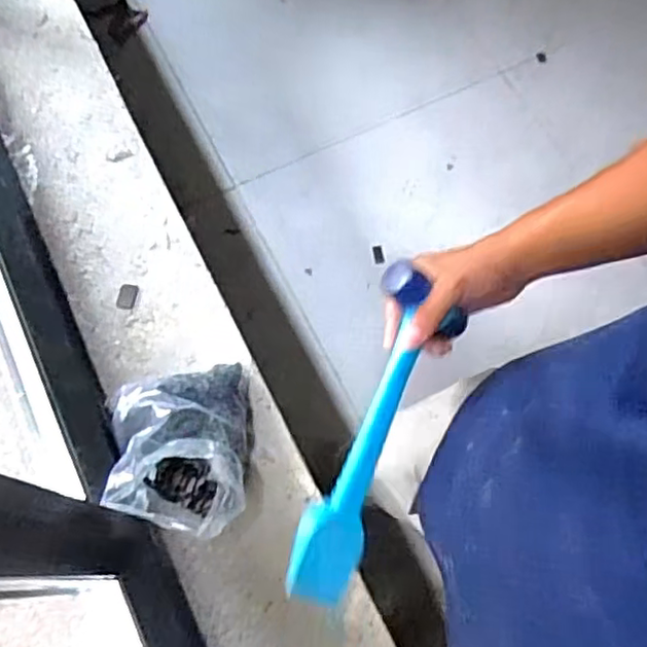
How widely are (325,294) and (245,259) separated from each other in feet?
0.677

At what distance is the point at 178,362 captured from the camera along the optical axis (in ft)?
2.805

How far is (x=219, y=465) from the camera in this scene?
29.08 inches

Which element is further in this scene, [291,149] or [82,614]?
[291,149]

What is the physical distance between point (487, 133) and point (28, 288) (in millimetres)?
1264

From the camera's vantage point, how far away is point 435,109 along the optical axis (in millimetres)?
1712

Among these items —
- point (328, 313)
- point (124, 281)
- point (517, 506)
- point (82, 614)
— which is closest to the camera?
point (517, 506)

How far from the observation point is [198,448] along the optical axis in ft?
2.425

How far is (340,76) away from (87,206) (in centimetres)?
99.7

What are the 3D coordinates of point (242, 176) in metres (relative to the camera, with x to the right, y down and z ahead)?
(-0.204, -0.369, 1.662)

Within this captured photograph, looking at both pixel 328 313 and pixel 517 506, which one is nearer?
pixel 517 506

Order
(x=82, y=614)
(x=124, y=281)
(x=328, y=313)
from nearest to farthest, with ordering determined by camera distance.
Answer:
(x=82, y=614) → (x=124, y=281) → (x=328, y=313)

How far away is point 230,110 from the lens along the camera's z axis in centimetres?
170.9

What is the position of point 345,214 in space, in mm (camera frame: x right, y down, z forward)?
(53, -268, 1630)

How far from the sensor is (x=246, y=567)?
2.505ft

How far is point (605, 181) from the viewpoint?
0.522m

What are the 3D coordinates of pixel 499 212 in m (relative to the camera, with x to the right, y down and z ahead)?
(0.452, -0.285, 1.701)

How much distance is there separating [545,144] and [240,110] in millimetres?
811

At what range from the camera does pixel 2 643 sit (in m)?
0.739

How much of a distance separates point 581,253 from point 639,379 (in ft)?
1.031

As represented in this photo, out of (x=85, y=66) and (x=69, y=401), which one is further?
(x=85, y=66)

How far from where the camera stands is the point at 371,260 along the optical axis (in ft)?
5.268

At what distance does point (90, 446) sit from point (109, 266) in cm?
26.2
